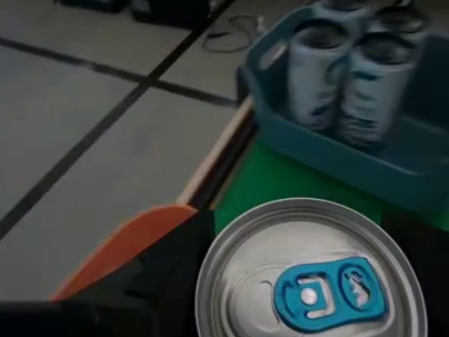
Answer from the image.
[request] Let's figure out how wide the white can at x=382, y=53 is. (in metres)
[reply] The white can at x=382, y=53: about 0.054 m.
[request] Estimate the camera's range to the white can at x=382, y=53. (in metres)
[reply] That's 0.330 m.
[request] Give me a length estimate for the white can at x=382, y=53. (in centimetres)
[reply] Probably 11.8 cm.
